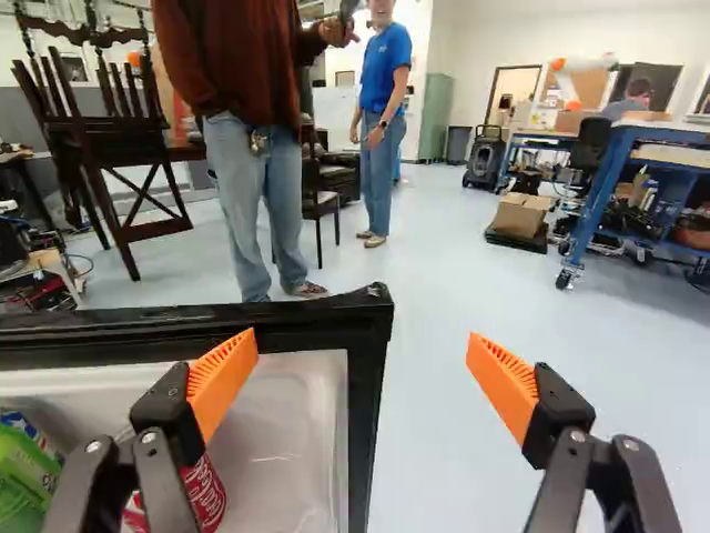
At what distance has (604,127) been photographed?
9.543 feet

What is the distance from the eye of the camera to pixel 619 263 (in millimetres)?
2166

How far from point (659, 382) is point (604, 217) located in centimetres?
105.9

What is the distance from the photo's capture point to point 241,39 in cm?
86.3

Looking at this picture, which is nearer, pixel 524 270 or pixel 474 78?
pixel 524 270

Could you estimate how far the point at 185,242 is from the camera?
7.046 feet

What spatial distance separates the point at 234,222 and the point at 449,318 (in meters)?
1.179

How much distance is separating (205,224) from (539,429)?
2980 mm

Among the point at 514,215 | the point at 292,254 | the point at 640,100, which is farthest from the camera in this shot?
the point at 640,100

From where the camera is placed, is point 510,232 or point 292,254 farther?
point 510,232

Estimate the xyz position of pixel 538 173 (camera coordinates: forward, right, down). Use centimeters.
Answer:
(368.5, 239.7, -148.4)

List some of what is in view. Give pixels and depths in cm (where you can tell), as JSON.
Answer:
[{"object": "red can", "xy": [205, 493]}, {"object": "person", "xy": [227, 56], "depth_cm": 87.1}, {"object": "green can", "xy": [21, 476]}]

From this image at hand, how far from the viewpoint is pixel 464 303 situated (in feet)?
5.241

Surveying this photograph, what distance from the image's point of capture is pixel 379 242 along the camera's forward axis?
227.8cm

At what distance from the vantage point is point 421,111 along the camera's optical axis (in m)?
5.925

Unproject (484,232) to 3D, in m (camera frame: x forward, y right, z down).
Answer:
(2.656, 1.171, -0.469)

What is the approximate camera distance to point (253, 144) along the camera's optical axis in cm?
101.8

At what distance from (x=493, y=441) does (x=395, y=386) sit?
377 millimetres
